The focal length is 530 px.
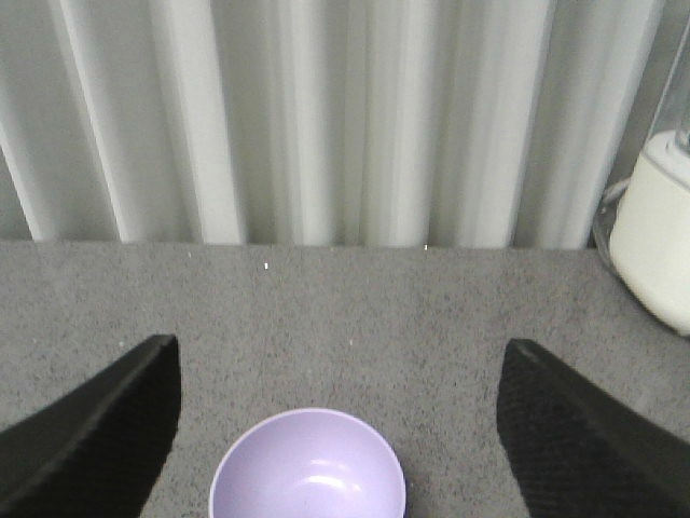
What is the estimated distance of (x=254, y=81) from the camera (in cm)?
65.7

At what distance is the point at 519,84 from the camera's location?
0.628 metres

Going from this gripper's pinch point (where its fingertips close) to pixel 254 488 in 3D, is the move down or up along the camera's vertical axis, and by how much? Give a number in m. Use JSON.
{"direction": "down", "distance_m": 0.155}

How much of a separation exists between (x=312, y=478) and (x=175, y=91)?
1.587ft

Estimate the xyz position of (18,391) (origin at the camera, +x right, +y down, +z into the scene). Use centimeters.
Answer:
(-32.0, 14.5, 53.2)

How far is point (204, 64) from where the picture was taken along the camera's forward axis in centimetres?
61.8

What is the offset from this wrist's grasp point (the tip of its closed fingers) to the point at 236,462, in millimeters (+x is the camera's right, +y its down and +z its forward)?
(-81, 133, 282)

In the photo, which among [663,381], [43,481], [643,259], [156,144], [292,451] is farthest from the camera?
[156,144]

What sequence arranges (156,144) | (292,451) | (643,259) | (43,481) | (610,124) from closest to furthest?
(43,481) → (292,451) → (643,259) → (610,124) → (156,144)

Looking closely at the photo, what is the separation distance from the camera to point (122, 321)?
618mm

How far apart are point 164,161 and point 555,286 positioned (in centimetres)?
53.6

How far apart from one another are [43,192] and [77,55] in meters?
0.215

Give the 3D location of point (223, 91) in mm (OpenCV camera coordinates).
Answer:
(-142, -179, 634)

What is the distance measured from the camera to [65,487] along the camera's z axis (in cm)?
6.8

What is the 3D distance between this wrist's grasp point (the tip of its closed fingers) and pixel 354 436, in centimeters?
32.7

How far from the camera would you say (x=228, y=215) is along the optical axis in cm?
73.3

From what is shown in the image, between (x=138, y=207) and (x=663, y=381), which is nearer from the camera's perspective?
(x=663, y=381)

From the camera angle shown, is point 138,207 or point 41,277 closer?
point 41,277

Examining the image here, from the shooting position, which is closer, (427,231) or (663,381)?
(663,381)

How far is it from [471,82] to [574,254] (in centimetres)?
27.1

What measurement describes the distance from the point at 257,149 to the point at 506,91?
318 mm

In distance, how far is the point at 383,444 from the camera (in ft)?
1.325

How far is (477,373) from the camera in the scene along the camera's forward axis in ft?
1.785

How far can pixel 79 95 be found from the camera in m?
0.674

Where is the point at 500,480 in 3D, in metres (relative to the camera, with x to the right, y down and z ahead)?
(0.128, 0.195, 0.445)

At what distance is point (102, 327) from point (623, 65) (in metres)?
0.660

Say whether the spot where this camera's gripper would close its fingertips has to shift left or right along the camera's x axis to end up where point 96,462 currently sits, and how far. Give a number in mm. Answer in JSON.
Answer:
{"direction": "left", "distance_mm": 35}
